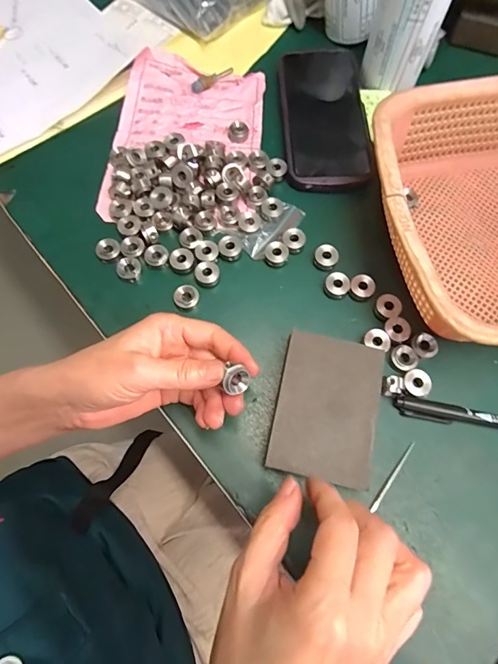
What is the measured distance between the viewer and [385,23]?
32.3 cm

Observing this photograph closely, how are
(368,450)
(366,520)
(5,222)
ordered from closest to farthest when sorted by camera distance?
(366,520), (368,450), (5,222)

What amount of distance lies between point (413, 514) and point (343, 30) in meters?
0.461

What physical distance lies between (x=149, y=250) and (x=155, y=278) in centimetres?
2.4

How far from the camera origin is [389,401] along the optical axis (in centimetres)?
28.7

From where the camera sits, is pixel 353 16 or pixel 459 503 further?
pixel 353 16

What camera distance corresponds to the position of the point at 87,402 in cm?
23.1

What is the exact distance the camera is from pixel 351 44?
0.398 meters

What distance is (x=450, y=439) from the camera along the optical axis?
0.278m

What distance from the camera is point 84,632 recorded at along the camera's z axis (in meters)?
0.210

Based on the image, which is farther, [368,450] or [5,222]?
[5,222]

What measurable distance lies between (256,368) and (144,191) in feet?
0.635

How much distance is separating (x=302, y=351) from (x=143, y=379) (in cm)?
11.3

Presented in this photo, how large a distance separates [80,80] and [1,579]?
436 millimetres

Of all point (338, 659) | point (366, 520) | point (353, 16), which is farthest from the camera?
point (353, 16)

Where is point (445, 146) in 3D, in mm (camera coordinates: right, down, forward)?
(179, -169, 338)

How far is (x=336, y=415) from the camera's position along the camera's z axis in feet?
0.855

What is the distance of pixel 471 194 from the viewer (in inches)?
13.46

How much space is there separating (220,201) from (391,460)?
0.249m

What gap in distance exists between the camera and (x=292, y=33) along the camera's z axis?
0.416m

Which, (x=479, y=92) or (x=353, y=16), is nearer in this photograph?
(x=479, y=92)

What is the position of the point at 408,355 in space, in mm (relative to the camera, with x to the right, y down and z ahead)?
(121, 18, 289)

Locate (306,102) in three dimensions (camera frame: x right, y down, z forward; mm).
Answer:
(75, -299, 482)
